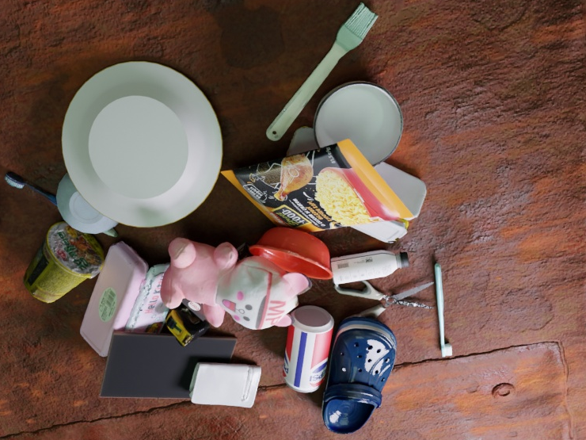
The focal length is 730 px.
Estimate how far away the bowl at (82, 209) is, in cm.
107.5
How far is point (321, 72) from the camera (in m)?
0.963
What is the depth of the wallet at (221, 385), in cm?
124.7
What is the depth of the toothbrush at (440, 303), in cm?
114.8
